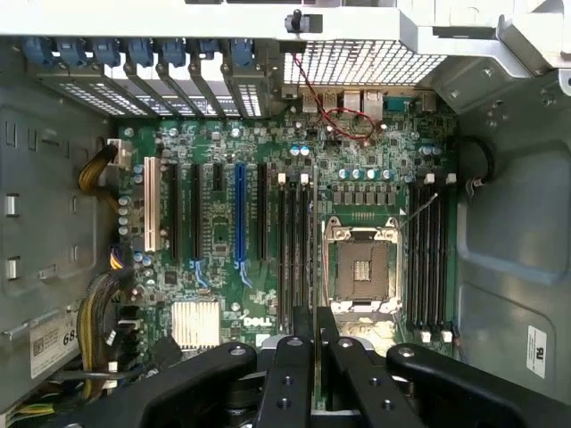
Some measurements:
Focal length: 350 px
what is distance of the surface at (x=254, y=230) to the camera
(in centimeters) About 33.5 centimeters
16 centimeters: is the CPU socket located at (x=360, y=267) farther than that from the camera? Yes
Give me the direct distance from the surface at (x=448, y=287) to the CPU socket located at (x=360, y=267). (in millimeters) About 88 millimeters
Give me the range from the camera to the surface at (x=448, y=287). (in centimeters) About 33.8 centimeters
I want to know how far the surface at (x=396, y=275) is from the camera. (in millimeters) About 338 millimeters
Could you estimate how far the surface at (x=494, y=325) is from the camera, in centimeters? About 27.8 centimeters
